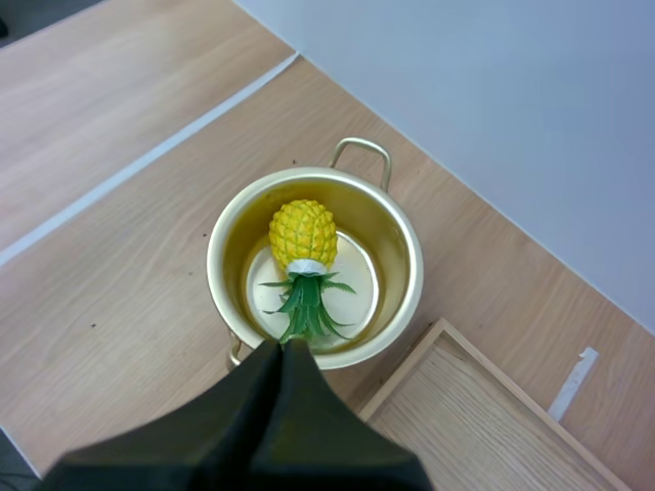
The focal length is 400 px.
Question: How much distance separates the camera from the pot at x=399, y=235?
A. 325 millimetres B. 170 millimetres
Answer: A

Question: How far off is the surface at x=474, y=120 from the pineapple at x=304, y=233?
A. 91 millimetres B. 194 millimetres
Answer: B

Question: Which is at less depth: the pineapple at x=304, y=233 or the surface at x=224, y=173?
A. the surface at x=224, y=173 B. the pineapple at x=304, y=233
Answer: B

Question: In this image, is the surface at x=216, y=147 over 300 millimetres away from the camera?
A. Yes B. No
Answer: A

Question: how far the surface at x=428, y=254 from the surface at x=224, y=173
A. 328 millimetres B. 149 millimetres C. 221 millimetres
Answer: C

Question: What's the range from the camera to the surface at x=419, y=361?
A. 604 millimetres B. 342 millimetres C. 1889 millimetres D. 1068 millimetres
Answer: B

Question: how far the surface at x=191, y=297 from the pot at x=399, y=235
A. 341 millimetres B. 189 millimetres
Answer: B

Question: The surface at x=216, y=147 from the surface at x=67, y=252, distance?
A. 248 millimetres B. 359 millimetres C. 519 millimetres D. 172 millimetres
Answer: D

